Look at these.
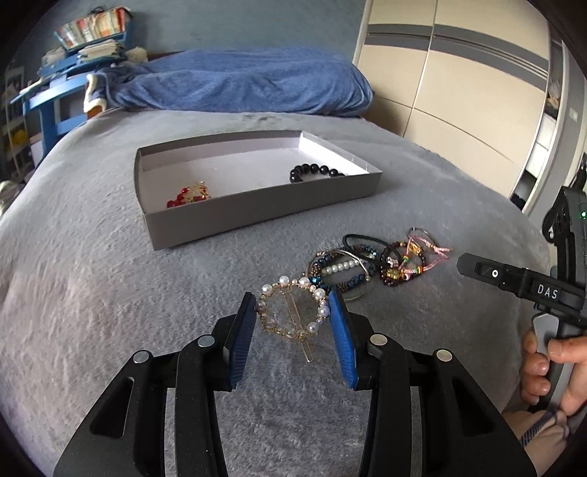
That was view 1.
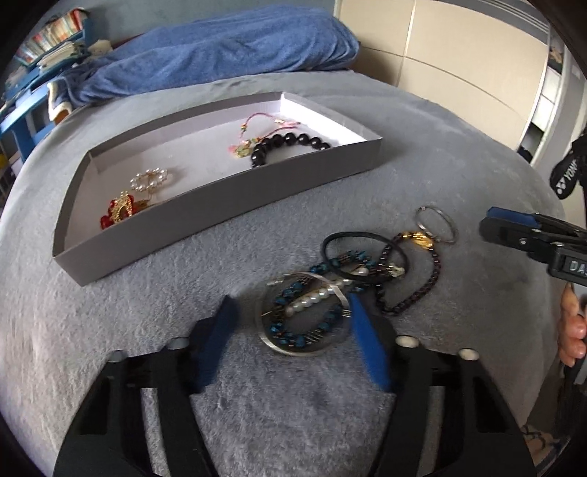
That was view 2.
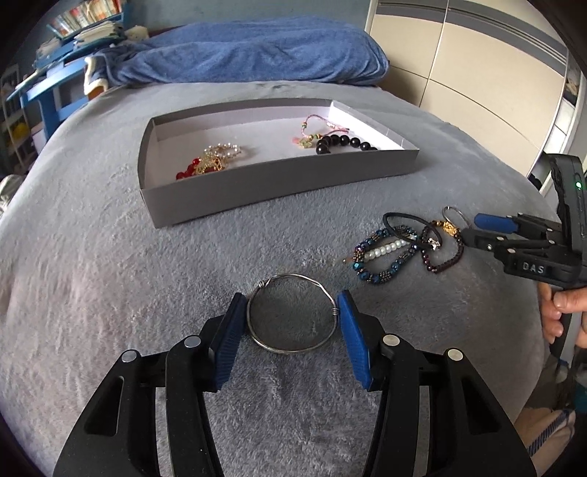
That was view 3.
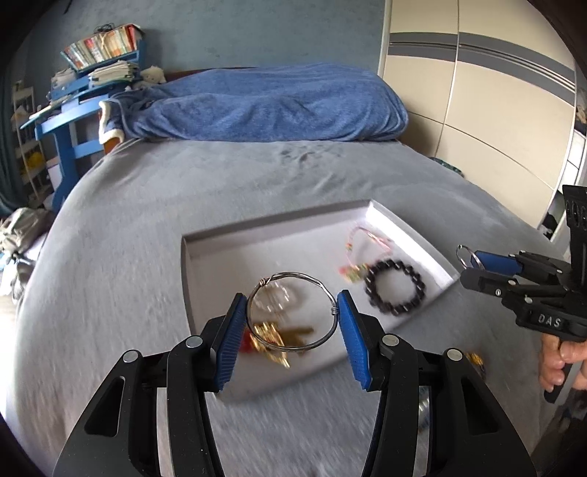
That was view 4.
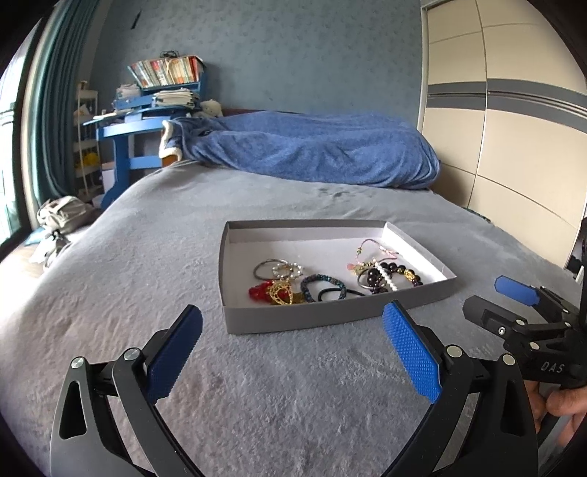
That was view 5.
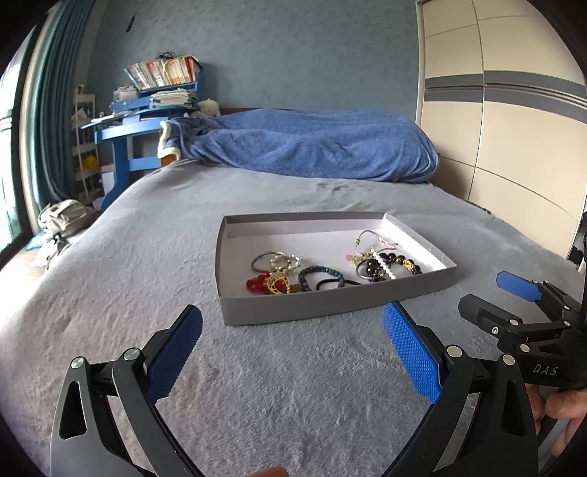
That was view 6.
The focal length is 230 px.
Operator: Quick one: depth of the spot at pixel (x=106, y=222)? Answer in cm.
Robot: approx. 34.5 cm
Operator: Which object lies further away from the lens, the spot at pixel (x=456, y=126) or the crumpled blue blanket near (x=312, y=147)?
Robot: the spot at pixel (x=456, y=126)
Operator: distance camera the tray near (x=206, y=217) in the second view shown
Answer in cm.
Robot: approx. 14.0 cm
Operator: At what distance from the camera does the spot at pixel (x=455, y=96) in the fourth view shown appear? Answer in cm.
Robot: approx. 94.6 cm
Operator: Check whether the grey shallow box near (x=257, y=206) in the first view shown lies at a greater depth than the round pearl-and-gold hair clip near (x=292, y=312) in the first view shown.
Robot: yep
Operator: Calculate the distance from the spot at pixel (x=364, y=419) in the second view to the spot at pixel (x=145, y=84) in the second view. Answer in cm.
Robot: approx. 101.7 cm
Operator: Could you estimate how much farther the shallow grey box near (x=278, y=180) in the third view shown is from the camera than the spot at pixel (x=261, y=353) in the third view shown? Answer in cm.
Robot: approx. 6.5 cm
